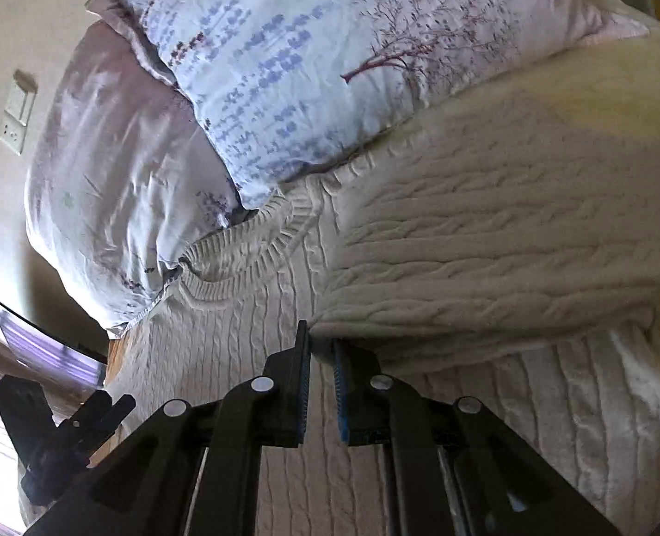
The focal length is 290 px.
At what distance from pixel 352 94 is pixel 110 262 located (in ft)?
1.24

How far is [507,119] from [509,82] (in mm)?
54

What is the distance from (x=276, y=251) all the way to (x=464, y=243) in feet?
0.46

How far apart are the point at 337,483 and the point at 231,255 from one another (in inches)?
8.74

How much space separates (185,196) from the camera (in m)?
0.26

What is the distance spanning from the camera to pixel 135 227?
289 mm

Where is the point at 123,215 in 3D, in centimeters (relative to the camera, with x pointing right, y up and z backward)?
(-25.5, 6.3, -27.9)

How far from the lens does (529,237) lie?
0.251 feet

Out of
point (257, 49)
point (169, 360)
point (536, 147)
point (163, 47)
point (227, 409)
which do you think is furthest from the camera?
point (169, 360)

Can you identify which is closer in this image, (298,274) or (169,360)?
(298,274)

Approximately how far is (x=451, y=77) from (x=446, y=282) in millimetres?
138

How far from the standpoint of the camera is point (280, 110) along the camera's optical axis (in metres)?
0.17

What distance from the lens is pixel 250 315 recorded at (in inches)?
7.64

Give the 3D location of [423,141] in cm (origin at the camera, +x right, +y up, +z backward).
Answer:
(5.4, 7.1, -14.4)

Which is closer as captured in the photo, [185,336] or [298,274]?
[298,274]

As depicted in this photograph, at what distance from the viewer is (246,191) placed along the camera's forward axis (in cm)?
23.3

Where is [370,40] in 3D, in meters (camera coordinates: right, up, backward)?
(0.025, 0.132, -0.125)

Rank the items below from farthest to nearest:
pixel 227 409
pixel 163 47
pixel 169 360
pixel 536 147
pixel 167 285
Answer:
1. pixel 167 285
2. pixel 169 360
3. pixel 163 47
4. pixel 536 147
5. pixel 227 409

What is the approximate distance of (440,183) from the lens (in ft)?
0.38

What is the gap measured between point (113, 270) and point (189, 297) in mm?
161

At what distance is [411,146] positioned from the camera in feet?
0.49

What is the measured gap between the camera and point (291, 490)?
9.9 cm

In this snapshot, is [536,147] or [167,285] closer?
[536,147]
